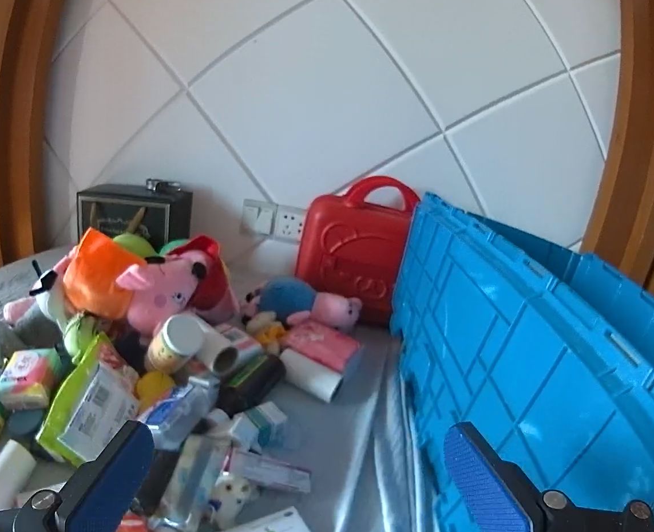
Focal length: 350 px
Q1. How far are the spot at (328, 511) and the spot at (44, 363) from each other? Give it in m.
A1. about 0.384 m

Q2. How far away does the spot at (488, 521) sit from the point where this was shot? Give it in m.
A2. about 0.069 m

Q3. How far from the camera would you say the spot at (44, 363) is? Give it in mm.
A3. about 320 mm

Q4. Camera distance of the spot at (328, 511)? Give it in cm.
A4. about 31.0 cm

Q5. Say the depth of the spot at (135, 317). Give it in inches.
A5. about 16.5 in

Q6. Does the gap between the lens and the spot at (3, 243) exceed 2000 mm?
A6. no

